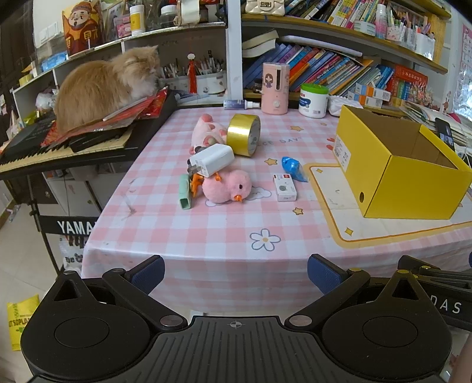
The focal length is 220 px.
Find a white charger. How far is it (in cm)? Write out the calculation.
Location: (211, 160)
Opposite edges: (188, 173), (231, 148)
Span in pixels = √((231 - 188)² + (173 - 148)²) = 50 px
Actual span ≈ 7.1 cm
Depth = focal length × actual span / span in pixels = 220 × 7.1 / 50 = 31.2 cm
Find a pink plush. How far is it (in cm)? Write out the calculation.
Location: (206, 133)
Opposite edges: (192, 133), (225, 127)
Span in pixels = √((225 - 192)² + (133 - 127)²) = 34 px
Actual span ≈ 6.5 cm
Depth = focal length × actual span / span in pixels = 220 × 6.5 / 34 = 42.1 cm
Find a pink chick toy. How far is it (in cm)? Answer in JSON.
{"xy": [227, 186], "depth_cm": 31.8}
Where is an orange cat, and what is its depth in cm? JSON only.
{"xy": [106, 85], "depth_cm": 50.9}
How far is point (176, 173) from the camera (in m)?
0.408
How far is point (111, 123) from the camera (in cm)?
47.5
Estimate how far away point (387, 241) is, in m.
0.277
